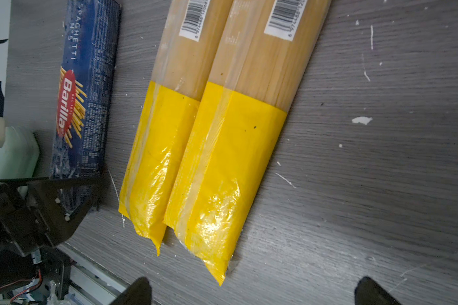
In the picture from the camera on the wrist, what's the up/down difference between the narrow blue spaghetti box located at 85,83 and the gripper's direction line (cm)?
4.6 centimetres up

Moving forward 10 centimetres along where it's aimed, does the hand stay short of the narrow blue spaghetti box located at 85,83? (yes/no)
yes

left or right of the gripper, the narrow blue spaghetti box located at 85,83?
left

